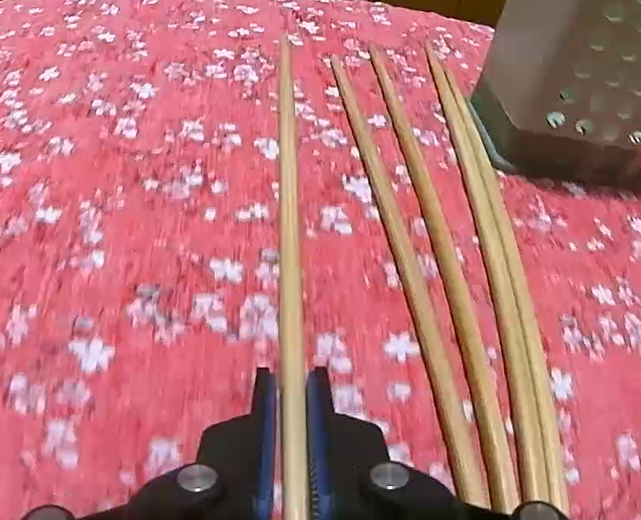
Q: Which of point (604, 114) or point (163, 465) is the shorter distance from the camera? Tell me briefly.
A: Looking at point (604, 114) and point (163, 465), what sits nearer the lens is point (163, 465).
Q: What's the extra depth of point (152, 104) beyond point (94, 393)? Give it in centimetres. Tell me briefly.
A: Point (152, 104) is more remote from the camera than point (94, 393) by 8.0 centimetres.
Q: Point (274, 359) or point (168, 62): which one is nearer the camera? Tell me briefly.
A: Checking point (274, 359) against point (168, 62), the one with less depth is point (274, 359).
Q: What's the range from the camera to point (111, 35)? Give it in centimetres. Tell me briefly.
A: The range from the camera to point (111, 35) is 23.5 centimetres.
